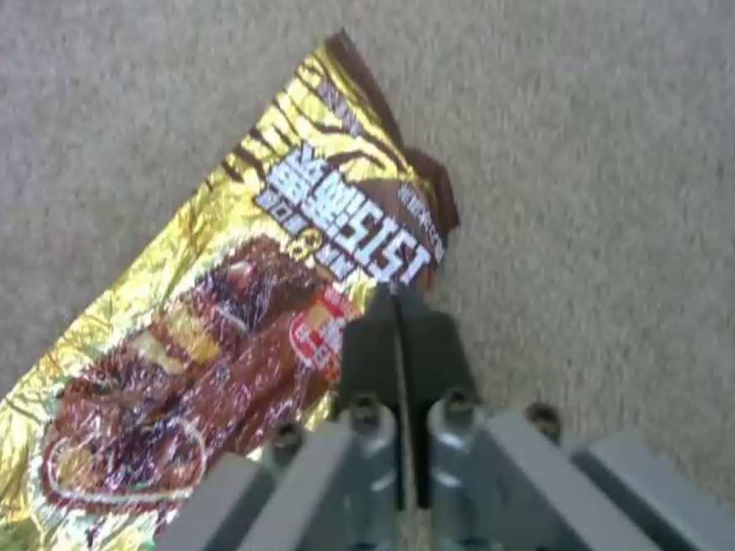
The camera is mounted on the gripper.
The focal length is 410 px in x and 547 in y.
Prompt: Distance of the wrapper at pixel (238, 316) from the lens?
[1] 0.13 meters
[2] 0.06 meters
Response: [1]

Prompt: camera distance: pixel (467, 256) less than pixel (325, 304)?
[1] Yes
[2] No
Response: [2]

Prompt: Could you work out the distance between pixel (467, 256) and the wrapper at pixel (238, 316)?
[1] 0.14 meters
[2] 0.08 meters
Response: [2]

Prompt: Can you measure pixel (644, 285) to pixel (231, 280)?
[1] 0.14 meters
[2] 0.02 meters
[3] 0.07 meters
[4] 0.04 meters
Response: [1]

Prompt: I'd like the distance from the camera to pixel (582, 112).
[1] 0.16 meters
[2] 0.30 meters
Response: [1]

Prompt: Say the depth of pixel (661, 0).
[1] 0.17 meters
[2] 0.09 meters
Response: [1]

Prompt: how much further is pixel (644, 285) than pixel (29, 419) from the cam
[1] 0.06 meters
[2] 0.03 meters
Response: [2]

